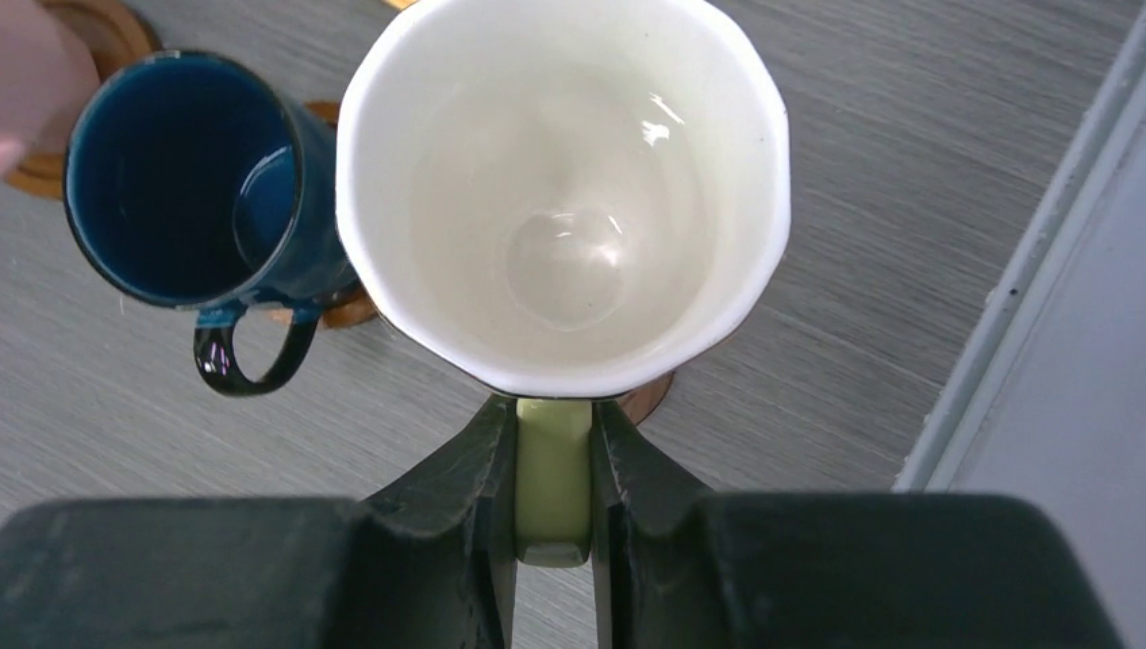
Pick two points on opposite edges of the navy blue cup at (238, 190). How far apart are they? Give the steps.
True size ≈ 8.7 cm
Opposite edges: (131, 295), (314, 117)
Apparent size = √((314 - 131)² + (295 - 117)²) = 255 px
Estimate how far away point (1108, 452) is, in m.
0.247
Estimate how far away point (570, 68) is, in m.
0.118
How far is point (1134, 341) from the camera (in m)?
0.246
